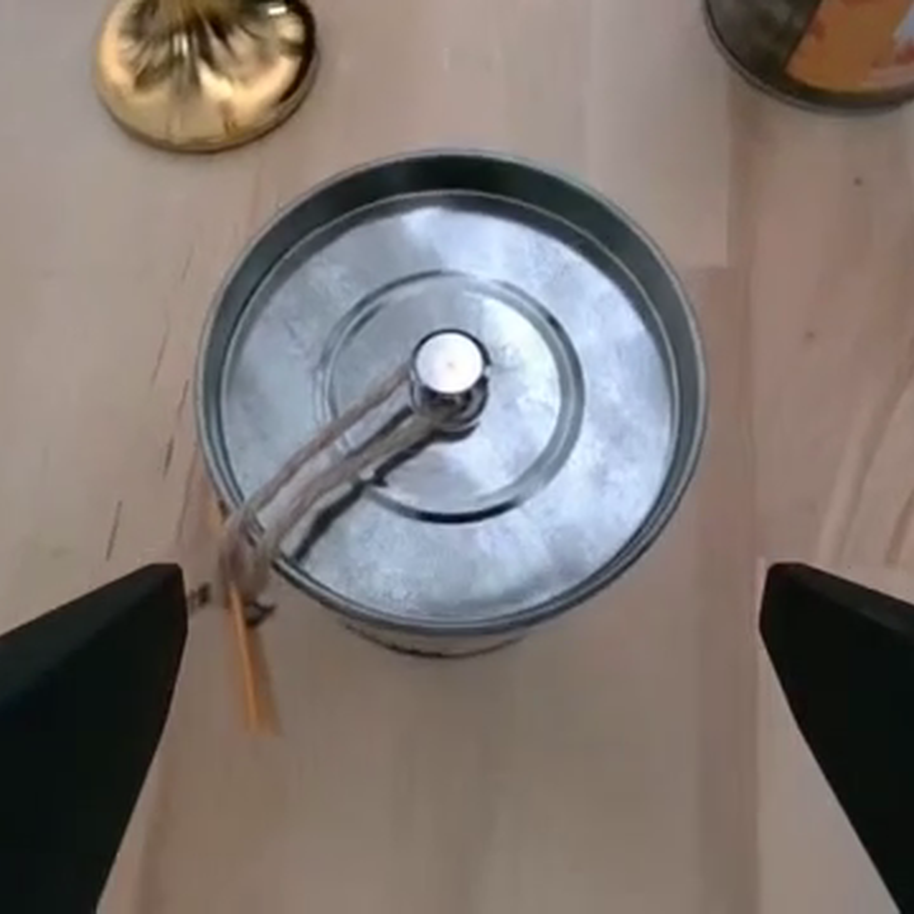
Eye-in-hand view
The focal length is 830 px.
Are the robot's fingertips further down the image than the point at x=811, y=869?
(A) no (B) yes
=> A
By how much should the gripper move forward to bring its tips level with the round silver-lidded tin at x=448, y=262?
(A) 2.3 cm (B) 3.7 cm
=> B
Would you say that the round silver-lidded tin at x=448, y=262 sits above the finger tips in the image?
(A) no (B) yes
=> B
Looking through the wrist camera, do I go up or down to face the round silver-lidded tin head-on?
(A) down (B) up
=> B
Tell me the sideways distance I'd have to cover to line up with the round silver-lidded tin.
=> Left 0.4 cm
